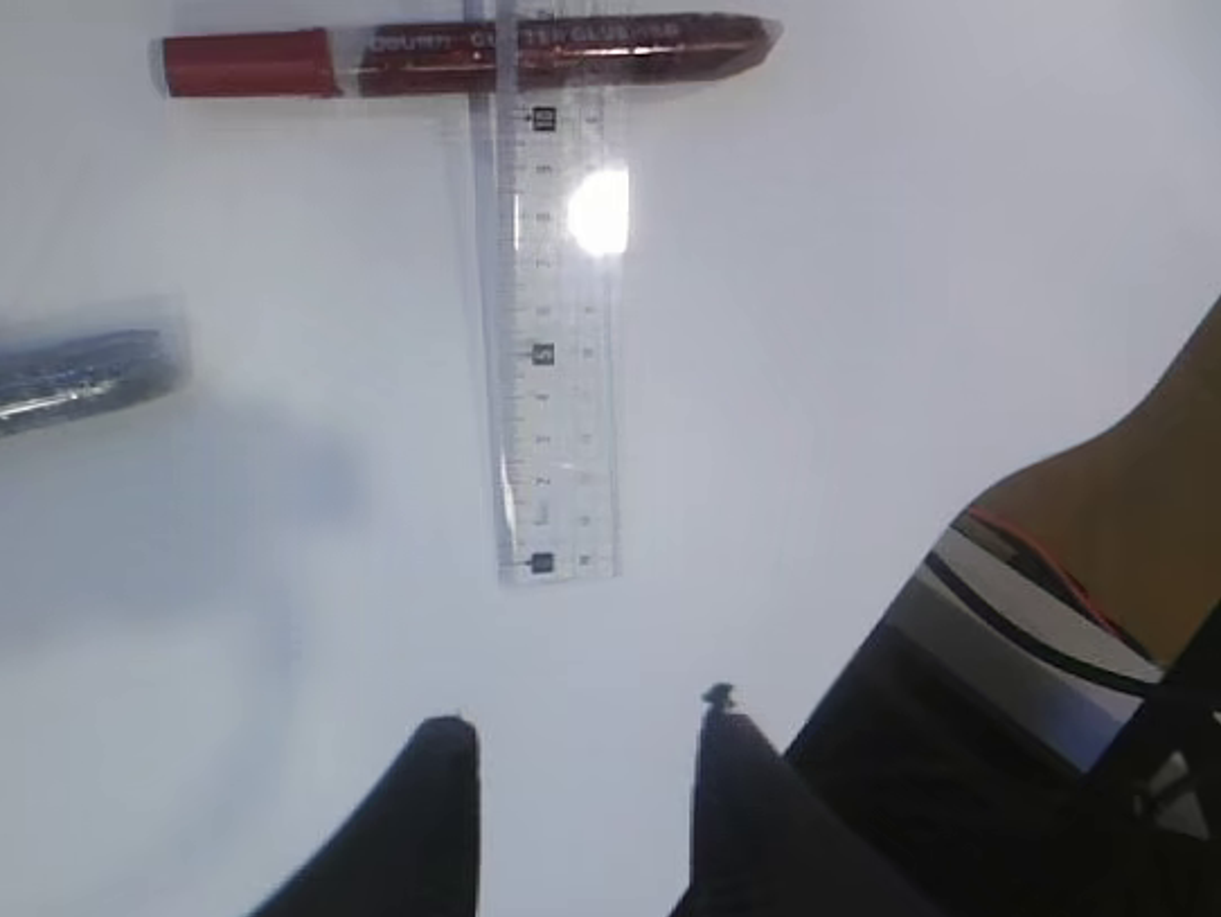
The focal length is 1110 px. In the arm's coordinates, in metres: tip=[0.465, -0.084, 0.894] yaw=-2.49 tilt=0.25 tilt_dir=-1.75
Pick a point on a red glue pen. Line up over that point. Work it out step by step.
Red glue pen: pixel (467, 50)
Where the gripper would land: (466, 522)
Gap right in the image ≈ 0.001 m
Gap up in the image ≈ 0.100 m
Image right, in the arm's axes = (cos(yaw), sin(yaw)) = (cos(-2.49), sin(-2.49)) = (-0.795, -0.606)
Image up, in the arm's axes = (-sin(yaw), cos(yaw)) = (0.606, -0.795)
Move = gap right × image right + gap up × image up = 0.001 × (-0.795, -0.606) + 0.100 × (0.606, -0.795) = (0.060, -0.080) m
New position = tip + move = (0.465, -0.084) + (0.060, -0.080) = (0.525, -0.164) m
Distance to move = √(0.060² + (-0.080)²) = 0.100 m
Lined up already (within 0.02 m)? 0.100 ≥ 0.02, so no
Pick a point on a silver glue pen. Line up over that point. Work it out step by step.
Silver glue pen: pixel (5, 390)
Where the gripper would land: (466, 522)
Gap right in the image ≈ -0.092 m
Gap up in the image ≈ 0.033 m
Image right, in the arm's axes = (cos(yaw), sin(yaw)) = (cos(-2.49), sin(-2.49)) = (-0.795, -0.606)
Image up, in the arm's axes = (-sin(yaw), cos(yaw)) = (0.606, -0.795)
Move = gap right × image right + gap up × image up = -0.092 × (-0.795, -0.606) + 0.033 × (0.606, -0.795) = (0.093, 0.030) m
New position = tip + move = (0.465, -0.084) + (0.093, 0.030) = (0.558, -0.054) m
Distance to move = √(0.093² + 0.030²) = 0.098 m
Lined up already (within 0.02 m)? 0.098 ≥ 0.02, so no
